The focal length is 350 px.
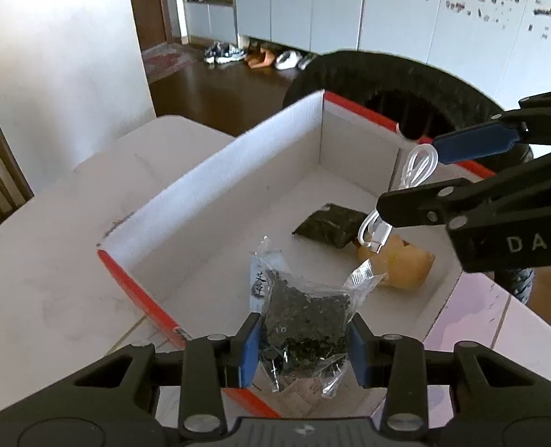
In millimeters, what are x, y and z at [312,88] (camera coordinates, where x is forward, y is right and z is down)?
(682, 73, -283)

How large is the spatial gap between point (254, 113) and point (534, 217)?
1931mm

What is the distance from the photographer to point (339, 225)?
328 mm

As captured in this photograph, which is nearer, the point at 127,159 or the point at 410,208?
the point at 410,208

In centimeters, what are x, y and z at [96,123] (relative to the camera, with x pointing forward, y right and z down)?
(117.1, -69.8, -39.0)

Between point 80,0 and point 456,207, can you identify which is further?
point 80,0

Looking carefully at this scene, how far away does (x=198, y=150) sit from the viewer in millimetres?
488

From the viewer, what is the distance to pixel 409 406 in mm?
62

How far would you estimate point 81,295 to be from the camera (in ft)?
1.104

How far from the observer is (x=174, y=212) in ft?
0.940

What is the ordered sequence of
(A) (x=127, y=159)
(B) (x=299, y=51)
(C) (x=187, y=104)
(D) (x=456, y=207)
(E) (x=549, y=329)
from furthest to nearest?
(B) (x=299, y=51) > (C) (x=187, y=104) > (A) (x=127, y=159) > (E) (x=549, y=329) > (D) (x=456, y=207)

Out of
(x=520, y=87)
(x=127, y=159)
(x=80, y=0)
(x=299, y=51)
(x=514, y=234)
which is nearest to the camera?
(x=514, y=234)

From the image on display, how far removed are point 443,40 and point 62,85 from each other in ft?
5.687

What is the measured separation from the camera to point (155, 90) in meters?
2.109

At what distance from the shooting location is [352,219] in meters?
0.329

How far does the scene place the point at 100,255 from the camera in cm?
23.4

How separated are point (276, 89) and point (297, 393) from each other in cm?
208.2

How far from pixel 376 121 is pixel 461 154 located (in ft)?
0.572

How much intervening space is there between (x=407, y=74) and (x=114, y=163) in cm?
54.4

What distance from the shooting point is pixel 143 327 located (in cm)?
31.3

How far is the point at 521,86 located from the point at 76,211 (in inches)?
72.89

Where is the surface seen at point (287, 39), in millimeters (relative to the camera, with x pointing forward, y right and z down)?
(2136, 63, -1269)

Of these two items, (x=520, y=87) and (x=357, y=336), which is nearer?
(x=357, y=336)
